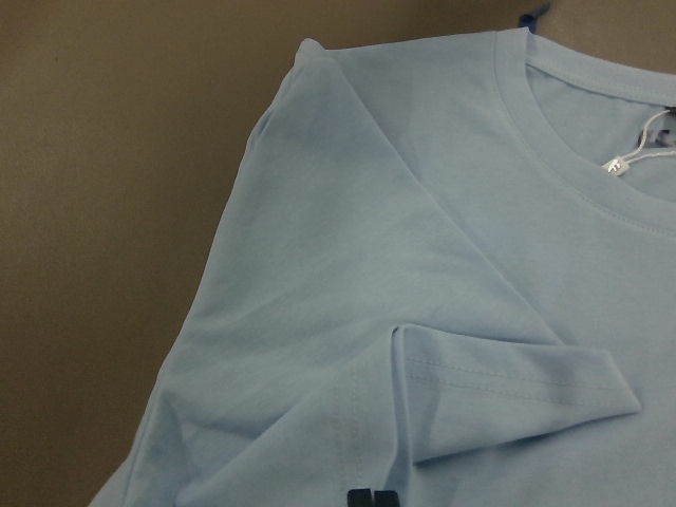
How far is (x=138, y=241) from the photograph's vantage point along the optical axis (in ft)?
0.791

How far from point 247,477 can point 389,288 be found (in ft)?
0.310

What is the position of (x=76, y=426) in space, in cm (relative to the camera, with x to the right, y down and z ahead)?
(-10.9, 7.1, 20.3)

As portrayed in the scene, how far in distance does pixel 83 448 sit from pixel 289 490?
0.088 m

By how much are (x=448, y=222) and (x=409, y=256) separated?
1.00 inches

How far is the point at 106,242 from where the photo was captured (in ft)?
0.795

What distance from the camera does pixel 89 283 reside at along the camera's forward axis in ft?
0.764

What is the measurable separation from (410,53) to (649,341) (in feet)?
0.624

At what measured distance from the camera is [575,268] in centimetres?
21.5

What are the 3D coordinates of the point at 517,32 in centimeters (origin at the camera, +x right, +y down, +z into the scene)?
(10.0, -12.5, 27.4)

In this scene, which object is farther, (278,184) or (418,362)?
(278,184)

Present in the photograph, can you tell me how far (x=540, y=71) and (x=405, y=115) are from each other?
7.8 centimetres

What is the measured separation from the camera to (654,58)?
26.5 cm

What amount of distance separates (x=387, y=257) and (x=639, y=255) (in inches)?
4.35

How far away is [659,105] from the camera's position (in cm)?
24.9

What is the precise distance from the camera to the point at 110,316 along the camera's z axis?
0.737ft

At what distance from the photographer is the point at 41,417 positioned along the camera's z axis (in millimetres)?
206

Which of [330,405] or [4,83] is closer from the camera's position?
[330,405]

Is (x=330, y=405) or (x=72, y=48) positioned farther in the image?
(x=72, y=48)

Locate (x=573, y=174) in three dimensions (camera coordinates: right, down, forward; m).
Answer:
(0.113, -0.039, 0.236)

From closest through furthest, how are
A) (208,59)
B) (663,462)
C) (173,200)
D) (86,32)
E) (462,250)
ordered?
(663,462) < (462,250) < (173,200) < (208,59) < (86,32)

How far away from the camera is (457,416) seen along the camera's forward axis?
0.611 feet

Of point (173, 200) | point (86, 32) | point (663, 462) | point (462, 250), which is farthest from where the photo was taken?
point (86, 32)
